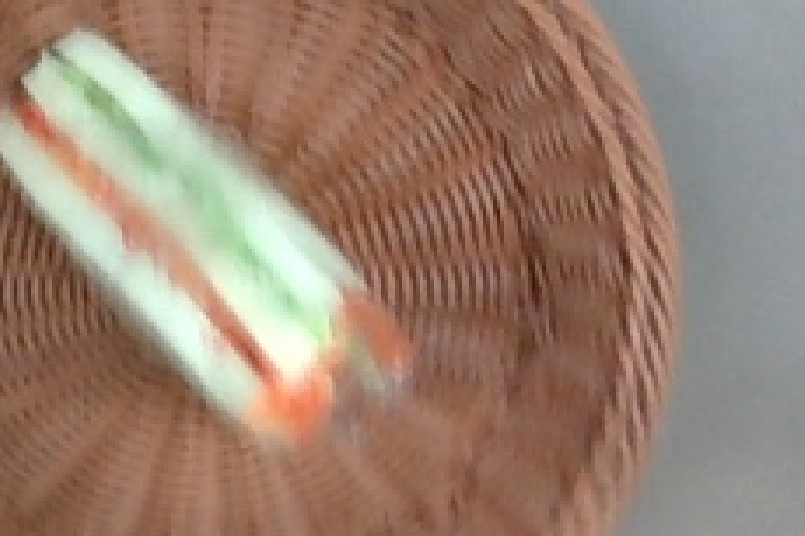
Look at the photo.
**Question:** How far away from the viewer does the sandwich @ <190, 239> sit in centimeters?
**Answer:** 37.0

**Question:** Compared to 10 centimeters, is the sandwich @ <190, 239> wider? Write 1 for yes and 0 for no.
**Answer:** 0

